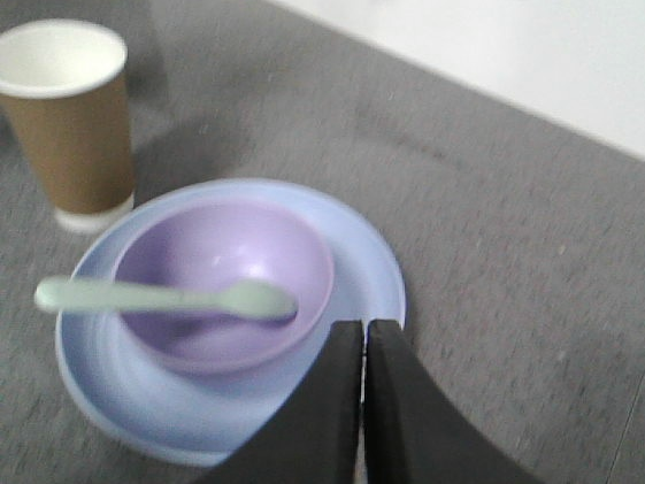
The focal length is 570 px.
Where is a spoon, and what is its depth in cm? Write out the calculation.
Pixel: (259, 300)
Edges: (35, 295), (294, 300)
Size in the image = √((294 − 35)² + (300 − 295)²) = 259 px
Physical size ≈ 15.4 cm
Depth = focal length × physical size ÷ size in the image = 570 × 15.4 ÷ 259 = 33.9 cm
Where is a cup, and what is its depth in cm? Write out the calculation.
Pixel: (87, 183)
Edges: (59, 20), (72, 230)
Size in the image = √((72 − 59)² + (230 − 20)²) = 210 px
Physical size ≈ 15.4 cm
Depth = focal length × physical size ÷ size in the image = 570 × 15.4 ÷ 210 = 41.8 cm
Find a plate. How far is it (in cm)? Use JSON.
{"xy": [179, 419], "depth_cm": 32.8}
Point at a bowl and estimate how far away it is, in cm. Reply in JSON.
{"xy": [205, 246], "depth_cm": 40.9}
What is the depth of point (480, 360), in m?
0.389
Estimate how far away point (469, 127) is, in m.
0.599
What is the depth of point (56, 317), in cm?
38.2
